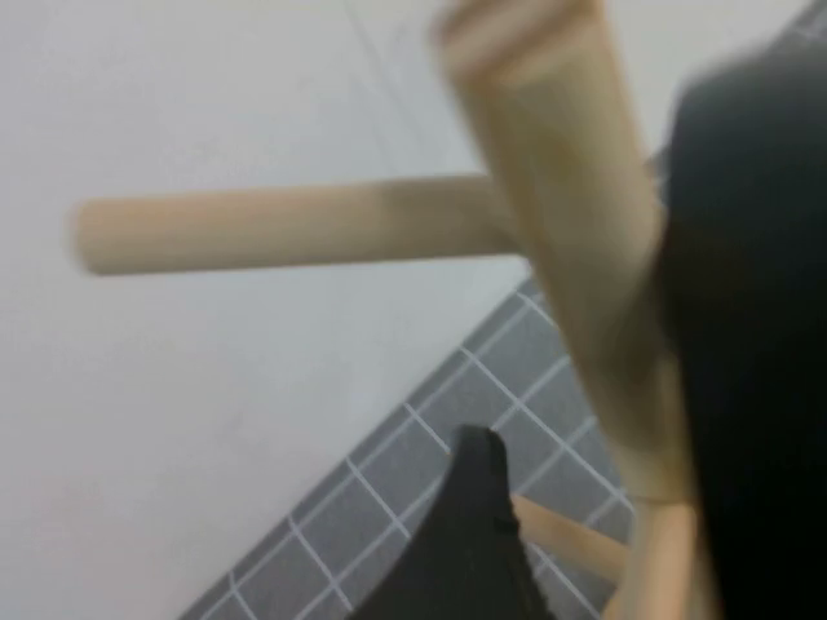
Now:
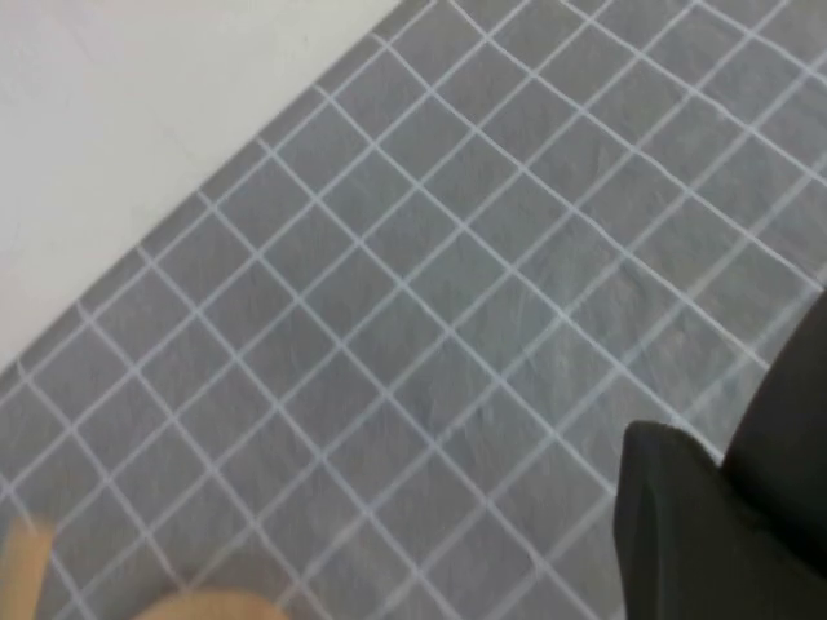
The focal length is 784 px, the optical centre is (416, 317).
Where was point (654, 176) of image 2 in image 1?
out of view
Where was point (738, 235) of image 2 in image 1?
out of view
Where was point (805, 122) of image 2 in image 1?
out of view
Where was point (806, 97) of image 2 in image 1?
out of view
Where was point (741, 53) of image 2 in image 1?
out of view
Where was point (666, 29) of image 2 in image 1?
out of view
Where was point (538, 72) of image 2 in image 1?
out of view
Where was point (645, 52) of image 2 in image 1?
out of view
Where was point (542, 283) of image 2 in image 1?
out of view
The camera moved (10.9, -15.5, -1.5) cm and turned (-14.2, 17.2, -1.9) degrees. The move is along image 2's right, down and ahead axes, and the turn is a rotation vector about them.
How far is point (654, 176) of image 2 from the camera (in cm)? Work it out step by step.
Match in image 1: out of view, so can't triangulate
Depth: about 50.3 cm
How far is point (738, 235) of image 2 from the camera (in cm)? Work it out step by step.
Match in image 1: out of view, so can't triangulate
Depth: about 47.3 cm
